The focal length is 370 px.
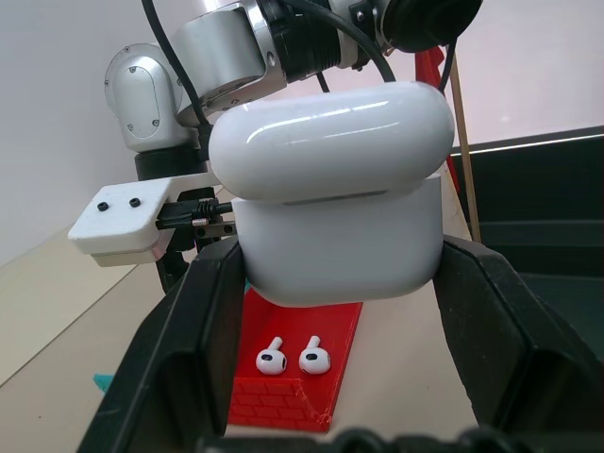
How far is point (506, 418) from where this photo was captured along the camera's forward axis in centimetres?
6.3

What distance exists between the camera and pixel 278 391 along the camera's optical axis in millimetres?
177

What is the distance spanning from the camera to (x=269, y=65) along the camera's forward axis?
233 millimetres

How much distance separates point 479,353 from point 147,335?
0.198ft

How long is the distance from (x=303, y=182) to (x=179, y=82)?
0.189 meters

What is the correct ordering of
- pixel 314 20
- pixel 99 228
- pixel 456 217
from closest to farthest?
pixel 99 228, pixel 314 20, pixel 456 217

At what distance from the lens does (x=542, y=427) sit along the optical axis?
0.062 meters

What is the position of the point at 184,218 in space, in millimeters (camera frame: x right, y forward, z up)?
(-56, 180, 5)

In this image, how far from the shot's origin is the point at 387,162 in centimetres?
7.1

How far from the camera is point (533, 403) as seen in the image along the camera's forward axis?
0.061 meters

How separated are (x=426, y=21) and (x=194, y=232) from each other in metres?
0.184

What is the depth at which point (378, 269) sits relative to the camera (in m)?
0.087

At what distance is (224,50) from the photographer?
0.723 ft

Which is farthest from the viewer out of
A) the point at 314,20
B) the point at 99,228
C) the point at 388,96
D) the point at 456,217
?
the point at 456,217

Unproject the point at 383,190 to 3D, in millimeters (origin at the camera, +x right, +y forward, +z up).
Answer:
(18, 81, 8)

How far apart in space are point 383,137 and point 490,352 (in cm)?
4.4

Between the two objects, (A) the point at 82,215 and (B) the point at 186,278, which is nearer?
(B) the point at 186,278

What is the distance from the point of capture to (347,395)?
19.3 centimetres

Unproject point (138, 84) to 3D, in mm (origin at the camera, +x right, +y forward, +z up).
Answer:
(-99, 224, 89)

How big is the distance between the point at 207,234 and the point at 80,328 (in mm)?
246

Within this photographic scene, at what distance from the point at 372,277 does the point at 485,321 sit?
0.089 ft

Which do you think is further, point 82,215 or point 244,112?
point 82,215

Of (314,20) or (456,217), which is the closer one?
(314,20)
